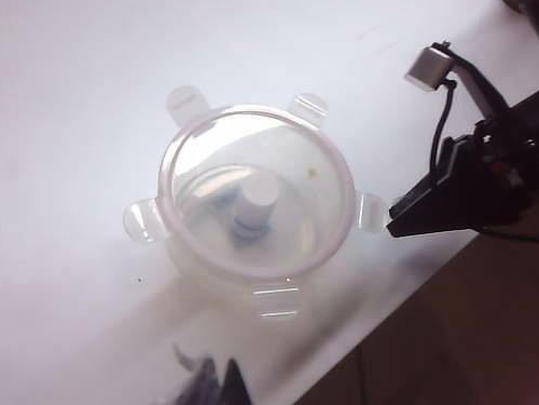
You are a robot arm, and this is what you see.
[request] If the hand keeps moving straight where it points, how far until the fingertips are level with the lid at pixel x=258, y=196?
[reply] 264 mm forward.
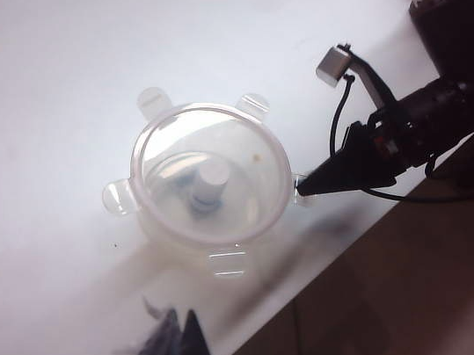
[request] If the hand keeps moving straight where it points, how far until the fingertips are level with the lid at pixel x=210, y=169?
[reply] 284 mm forward.
